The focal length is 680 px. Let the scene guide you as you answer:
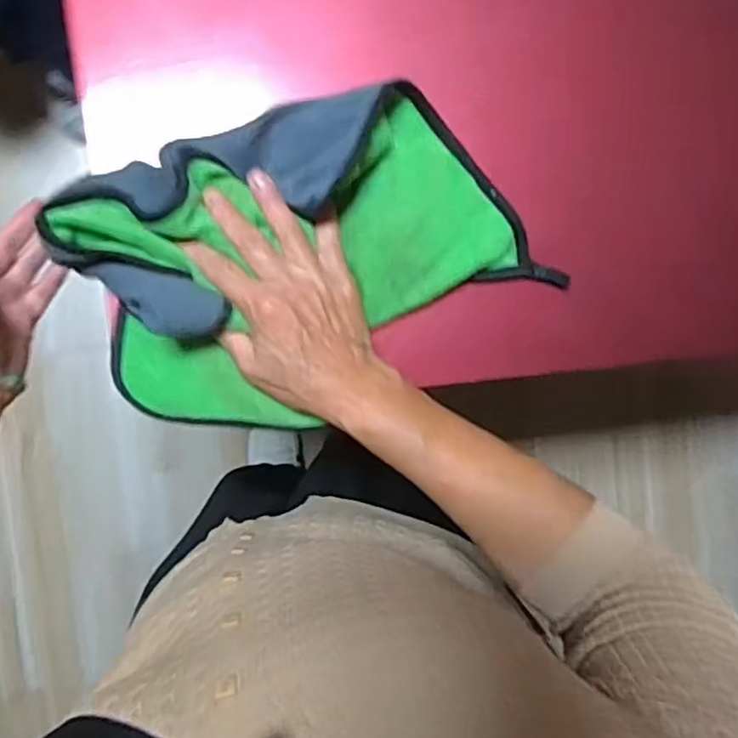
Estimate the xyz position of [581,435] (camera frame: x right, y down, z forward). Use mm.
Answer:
(425, 133, 1357)

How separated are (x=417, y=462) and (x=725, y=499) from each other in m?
1.201

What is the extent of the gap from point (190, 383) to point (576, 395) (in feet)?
3.423

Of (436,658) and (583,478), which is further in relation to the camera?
(583,478)

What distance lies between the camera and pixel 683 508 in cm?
135.8

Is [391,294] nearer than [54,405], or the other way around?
[391,294]

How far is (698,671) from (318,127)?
362 millimetres

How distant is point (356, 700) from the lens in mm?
247

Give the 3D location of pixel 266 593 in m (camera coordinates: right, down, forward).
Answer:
(-0.049, 0.107, 0.326)

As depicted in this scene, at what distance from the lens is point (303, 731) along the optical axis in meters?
0.241

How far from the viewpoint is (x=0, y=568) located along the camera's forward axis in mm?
1242

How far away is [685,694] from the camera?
27.9 cm

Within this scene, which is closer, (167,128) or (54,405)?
(167,128)

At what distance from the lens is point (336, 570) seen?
33.7 cm

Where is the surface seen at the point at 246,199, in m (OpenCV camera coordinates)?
(-0.080, -0.110, 0.443)

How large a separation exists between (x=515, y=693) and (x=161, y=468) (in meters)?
1.097

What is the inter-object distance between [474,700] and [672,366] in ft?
3.996

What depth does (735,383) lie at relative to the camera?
4.385 ft

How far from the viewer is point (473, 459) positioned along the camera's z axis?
1.345ft

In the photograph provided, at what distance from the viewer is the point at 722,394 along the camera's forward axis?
52.66 inches

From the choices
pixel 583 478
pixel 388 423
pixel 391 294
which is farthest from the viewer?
pixel 583 478

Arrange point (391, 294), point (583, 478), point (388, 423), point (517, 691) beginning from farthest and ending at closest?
point (583, 478) > point (391, 294) > point (388, 423) > point (517, 691)

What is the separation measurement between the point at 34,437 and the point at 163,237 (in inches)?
37.59
